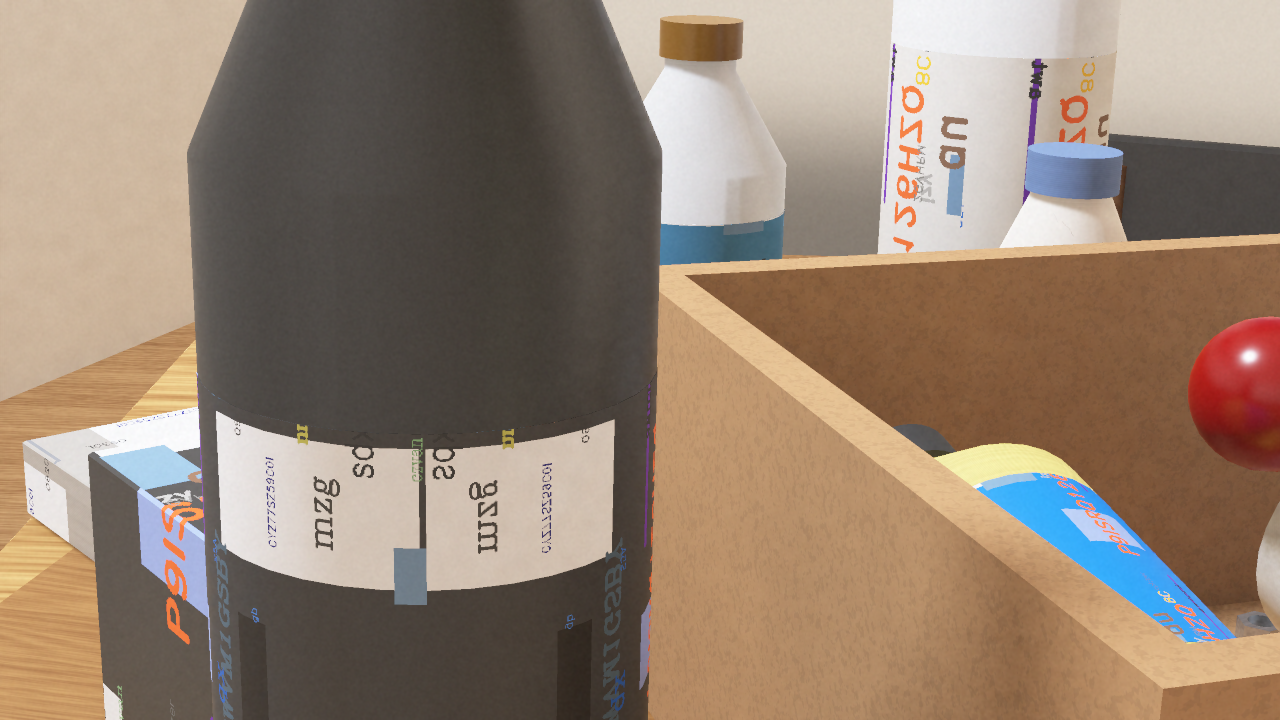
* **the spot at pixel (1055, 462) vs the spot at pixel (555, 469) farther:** spot at pixel (1055, 462)
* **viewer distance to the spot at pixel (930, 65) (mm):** 698
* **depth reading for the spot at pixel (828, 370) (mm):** 512
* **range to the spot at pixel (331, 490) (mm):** 273
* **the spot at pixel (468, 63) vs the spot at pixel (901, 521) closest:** spot at pixel (468, 63)
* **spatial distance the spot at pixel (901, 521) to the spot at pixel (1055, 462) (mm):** 91
